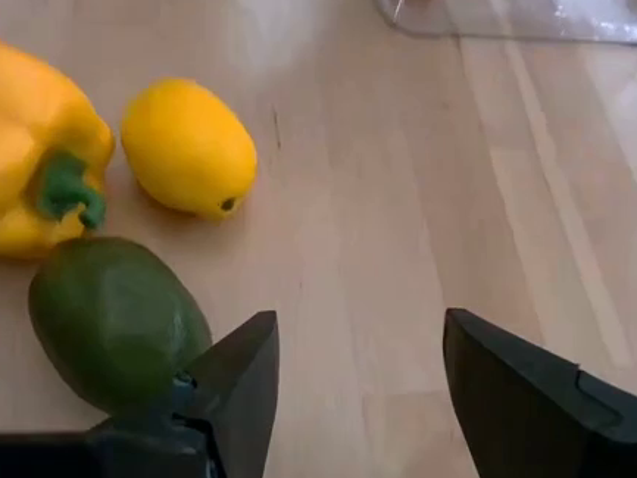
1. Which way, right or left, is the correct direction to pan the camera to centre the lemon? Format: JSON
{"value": "left"}
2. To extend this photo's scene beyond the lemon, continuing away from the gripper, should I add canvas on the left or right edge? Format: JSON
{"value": "left"}
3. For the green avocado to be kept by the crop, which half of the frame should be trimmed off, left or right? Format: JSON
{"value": "right"}
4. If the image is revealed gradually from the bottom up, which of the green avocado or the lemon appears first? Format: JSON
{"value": "the green avocado"}
